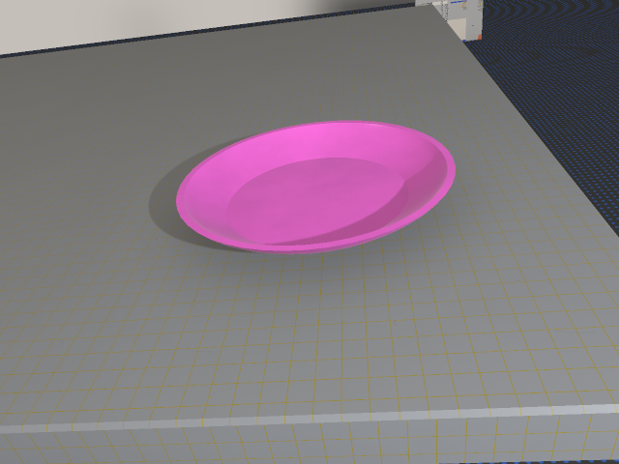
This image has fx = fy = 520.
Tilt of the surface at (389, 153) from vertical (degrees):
56
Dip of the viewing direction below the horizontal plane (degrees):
32
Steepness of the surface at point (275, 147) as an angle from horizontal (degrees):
37
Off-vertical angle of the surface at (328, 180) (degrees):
90
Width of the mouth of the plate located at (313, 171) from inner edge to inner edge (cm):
15.2
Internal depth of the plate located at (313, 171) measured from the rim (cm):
1.7
